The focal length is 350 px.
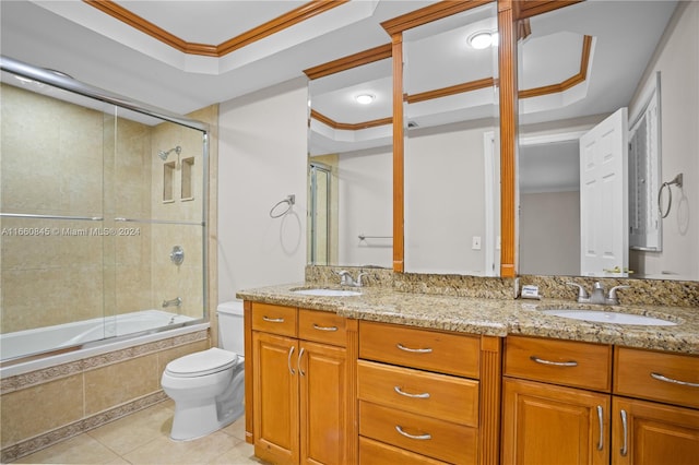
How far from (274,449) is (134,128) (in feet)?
8.76

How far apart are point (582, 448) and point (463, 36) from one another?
1.82m

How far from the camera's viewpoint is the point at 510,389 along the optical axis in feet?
3.90

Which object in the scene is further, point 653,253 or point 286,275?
point 286,275

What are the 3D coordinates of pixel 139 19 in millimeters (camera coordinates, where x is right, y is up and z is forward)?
(-1275, 1295, 2098)

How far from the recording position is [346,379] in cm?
150

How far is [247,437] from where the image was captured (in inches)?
74.1

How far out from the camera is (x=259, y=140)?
269 centimetres

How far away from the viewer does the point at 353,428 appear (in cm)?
147

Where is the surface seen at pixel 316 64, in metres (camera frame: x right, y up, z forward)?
(-0.22, 1.12, 2.31)

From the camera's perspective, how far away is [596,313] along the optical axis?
144 centimetres

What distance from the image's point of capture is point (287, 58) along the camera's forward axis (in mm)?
2230

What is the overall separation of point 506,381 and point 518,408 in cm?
9

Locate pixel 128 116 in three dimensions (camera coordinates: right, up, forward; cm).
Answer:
(-171, 90, 268)

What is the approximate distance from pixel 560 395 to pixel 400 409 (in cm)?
57

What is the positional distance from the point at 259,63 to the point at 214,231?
142 cm

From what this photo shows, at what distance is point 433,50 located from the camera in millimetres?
1850

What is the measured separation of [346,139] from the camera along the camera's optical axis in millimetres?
2277

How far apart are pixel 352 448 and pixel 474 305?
81 cm

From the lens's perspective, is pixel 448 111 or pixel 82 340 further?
pixel 82 340

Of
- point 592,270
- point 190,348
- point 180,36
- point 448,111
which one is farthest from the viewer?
point 190,348

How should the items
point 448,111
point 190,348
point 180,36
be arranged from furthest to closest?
point 190,348, point 180,36, point 448,111

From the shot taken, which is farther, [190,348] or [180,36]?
[190,348]
